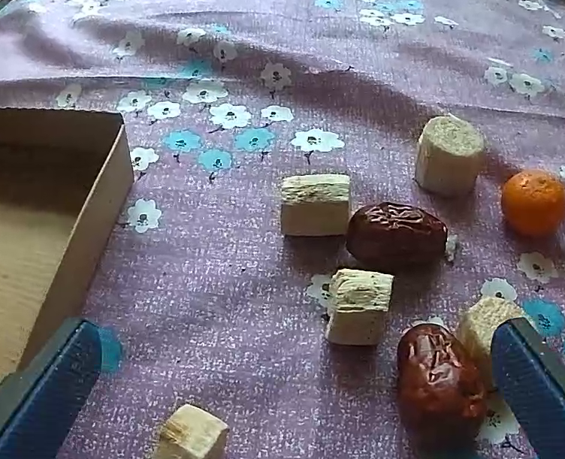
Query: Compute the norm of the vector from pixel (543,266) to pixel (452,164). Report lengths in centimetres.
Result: Around 6.9 cm
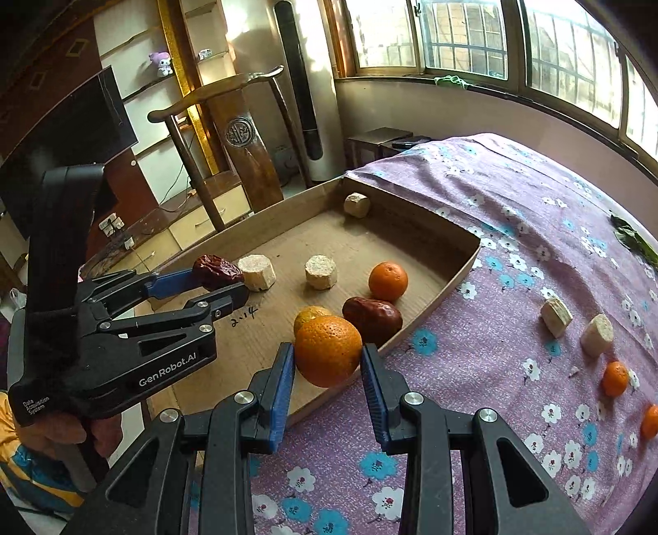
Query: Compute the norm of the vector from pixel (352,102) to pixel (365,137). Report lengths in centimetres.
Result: Around 50.6 cm
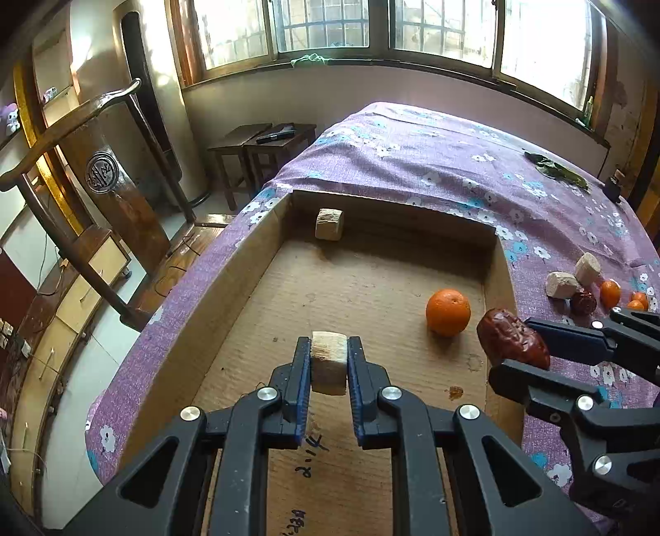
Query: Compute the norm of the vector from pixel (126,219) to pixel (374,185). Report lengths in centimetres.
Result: Around 58.3 cm
